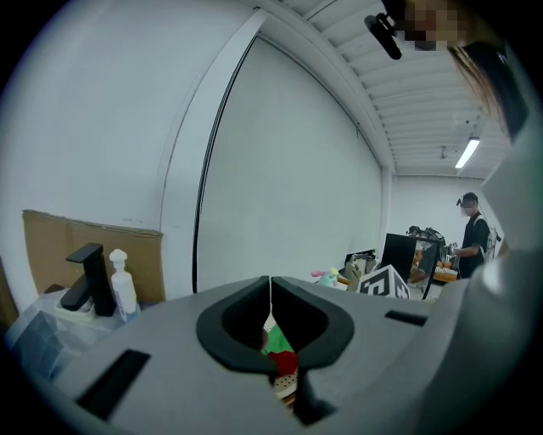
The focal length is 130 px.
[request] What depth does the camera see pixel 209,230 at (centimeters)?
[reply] 56.2 centimeters.
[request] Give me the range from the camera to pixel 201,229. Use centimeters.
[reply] 53.9 centimeters.
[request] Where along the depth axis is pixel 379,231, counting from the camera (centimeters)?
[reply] 260.7 centimeters.
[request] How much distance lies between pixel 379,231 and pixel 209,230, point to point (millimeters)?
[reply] 3659 millimeters.
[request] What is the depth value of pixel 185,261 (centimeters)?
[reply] 33.1 centimeters.
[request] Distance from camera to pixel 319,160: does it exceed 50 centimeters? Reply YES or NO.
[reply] YES.
